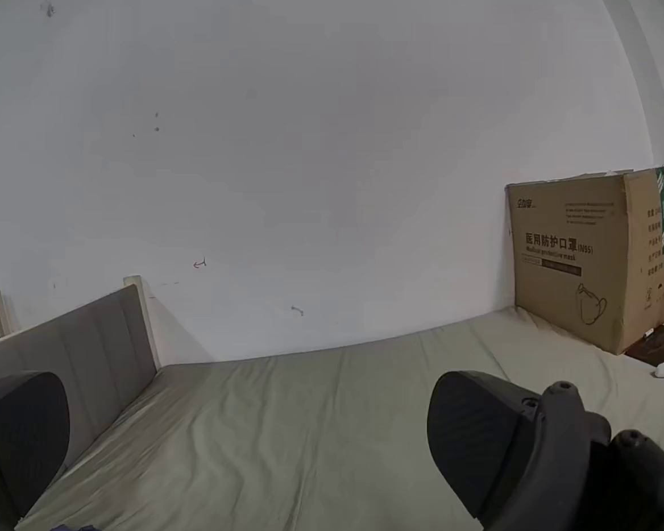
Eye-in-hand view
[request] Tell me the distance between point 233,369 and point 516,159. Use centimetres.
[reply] It's about 141.2 centimetres.
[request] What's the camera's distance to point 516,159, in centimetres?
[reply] It's about 122.7 centimetres away.
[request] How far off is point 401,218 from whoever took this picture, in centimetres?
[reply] I'd estimate 119.9 centimetres.
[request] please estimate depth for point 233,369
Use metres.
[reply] Roughly 1.110 metres.
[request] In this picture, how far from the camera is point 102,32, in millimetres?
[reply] 904 millimetres, roughly.
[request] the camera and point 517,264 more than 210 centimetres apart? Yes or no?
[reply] no
